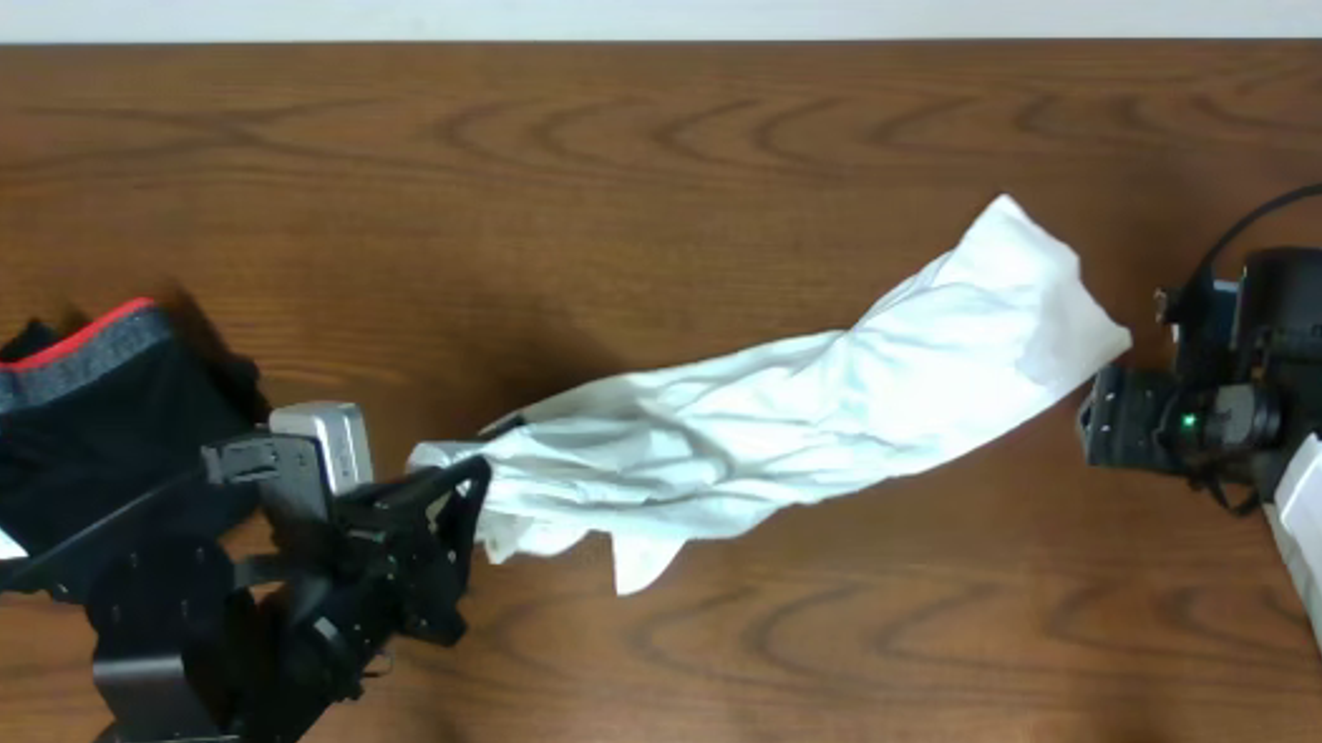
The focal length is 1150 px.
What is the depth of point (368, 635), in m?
0.550
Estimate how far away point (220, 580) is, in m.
0.460
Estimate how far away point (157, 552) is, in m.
0.472
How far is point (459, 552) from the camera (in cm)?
60.5
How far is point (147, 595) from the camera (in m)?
0.456
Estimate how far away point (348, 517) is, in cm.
57.1
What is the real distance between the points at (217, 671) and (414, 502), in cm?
13.5
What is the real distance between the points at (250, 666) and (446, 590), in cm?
12.5
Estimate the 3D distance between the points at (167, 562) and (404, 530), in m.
0.109
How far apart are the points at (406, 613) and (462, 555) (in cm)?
5.1
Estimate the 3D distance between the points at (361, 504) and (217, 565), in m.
0.119
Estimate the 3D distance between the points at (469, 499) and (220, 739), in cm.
19.3
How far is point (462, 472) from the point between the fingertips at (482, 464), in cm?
2.3
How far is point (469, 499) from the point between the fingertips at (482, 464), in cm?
2.4
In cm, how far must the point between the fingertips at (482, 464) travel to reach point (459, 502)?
2.5
